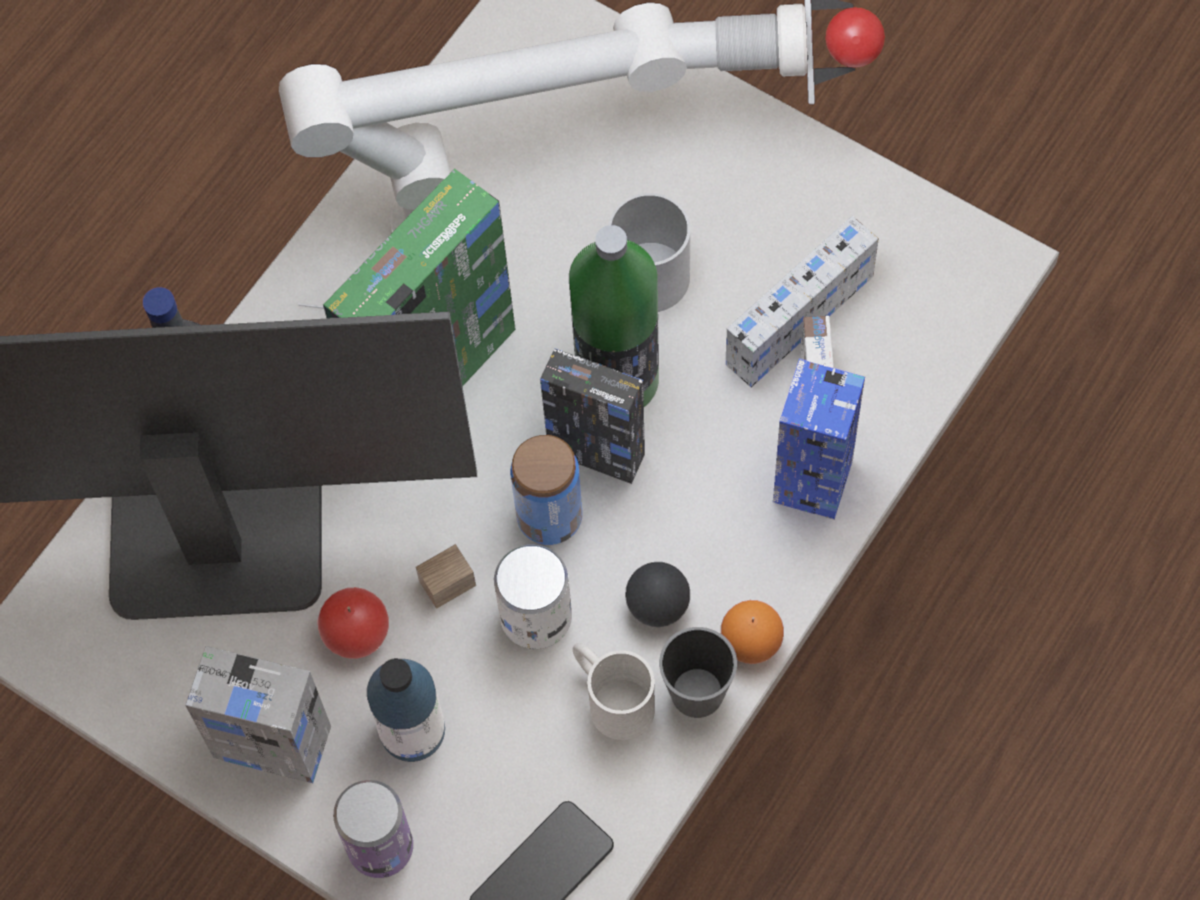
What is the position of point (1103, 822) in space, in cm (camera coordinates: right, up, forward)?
(62.0, -45.9, 325.0)

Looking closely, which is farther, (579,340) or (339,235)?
(339,235)

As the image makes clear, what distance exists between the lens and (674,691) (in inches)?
101.40

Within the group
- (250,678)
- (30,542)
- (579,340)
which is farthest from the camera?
(30,542)

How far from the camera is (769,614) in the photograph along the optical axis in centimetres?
264.3

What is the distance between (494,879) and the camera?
258.8 cm

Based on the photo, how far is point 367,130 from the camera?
2.660 meters

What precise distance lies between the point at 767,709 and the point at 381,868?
34.31 inches

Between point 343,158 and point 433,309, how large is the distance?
1099mm

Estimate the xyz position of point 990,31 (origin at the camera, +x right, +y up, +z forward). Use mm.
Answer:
(550, 590, 3719)

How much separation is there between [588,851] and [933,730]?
0.829 meters

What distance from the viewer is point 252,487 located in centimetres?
262.1

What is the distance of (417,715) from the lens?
253.5 cm

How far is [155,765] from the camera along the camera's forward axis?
104.46 inches

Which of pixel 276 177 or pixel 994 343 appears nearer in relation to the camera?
pixel 994 343

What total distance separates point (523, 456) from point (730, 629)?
270 mm

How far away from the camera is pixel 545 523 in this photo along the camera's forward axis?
8.789 ft
